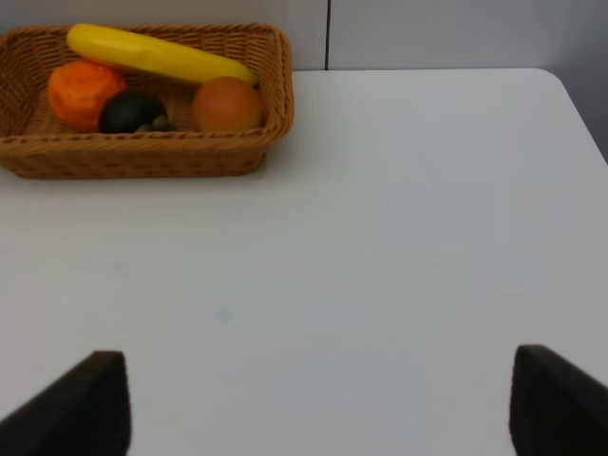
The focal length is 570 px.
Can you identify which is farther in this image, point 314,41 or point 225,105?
point 314,41

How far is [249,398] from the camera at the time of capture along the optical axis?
397mm

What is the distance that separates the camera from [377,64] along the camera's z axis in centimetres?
66.3

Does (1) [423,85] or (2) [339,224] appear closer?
(2) [339,224]

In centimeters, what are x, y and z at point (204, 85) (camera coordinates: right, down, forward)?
(-9.2, -13.8, 53.7)

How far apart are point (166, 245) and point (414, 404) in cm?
24.0

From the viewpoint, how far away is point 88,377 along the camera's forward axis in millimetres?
102

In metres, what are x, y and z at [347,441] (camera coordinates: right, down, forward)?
(0.029, 0.137, 0.378)

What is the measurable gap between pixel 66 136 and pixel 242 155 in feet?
0.478

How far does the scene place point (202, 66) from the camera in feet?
1.821

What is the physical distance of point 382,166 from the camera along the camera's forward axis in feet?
1.838

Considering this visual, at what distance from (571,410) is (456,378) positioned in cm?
32.8

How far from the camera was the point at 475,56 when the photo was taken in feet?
2.162

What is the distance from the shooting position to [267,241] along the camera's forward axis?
0.493m

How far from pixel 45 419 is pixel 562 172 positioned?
21.87 inches

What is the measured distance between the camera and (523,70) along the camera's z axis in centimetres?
67.3

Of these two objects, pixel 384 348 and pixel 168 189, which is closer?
pixel 384 348

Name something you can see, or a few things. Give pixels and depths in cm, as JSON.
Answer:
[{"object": "tan basket", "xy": [142, 152], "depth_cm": 49.1}]
